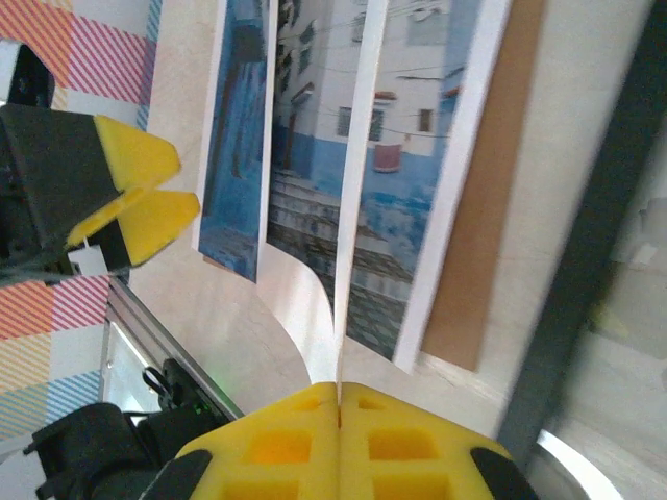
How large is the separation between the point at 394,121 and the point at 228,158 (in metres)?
0.19

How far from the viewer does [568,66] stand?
199 mm

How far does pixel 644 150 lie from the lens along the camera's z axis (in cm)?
16.0

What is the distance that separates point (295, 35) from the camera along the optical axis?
1.078 ft

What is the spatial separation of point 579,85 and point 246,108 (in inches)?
10.71

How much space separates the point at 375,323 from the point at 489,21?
0.19 m

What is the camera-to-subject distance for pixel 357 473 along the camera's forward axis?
0.189 feet

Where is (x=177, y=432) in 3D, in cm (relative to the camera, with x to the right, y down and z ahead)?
(-14.6, 17.6, 39.4)

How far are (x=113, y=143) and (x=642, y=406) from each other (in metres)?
0.26

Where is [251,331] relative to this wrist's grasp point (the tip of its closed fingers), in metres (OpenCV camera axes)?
(-0.074, 0.040, 0.292)

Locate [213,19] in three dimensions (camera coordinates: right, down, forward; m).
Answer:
(-0.117, -0.235, 0.410)

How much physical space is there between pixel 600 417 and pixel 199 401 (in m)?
0.37

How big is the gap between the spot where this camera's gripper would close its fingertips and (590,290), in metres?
0.14

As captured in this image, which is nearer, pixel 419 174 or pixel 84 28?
pixel 419 174

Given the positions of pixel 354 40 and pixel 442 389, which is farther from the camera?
pixel 354 40

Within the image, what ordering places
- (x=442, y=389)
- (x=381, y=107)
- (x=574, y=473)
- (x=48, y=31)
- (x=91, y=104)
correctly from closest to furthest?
1. (x=574, y=473)
2. (x=442, y=389)
3. (x=381, y=107)
4. (x=48, y=31)
5. (x=91, y=104)

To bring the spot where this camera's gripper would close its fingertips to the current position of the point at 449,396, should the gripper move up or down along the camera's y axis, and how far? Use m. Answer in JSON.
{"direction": "down", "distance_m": 0.053}

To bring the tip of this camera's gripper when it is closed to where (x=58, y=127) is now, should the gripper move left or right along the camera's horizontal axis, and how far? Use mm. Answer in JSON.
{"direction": "left", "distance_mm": 113}

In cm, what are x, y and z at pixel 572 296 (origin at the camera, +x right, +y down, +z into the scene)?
(10.8, 2.0, 18.0)

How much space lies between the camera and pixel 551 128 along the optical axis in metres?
0.20

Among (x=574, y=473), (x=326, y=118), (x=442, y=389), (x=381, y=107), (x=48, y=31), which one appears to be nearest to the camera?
(x=574, y=473)

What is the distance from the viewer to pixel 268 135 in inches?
13.95

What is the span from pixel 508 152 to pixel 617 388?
0.13 metres

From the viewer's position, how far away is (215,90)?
0.41 m

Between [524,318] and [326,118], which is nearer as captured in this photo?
[524,318]

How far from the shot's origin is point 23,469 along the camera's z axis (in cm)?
32.0

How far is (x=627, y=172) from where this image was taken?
16.4 cm
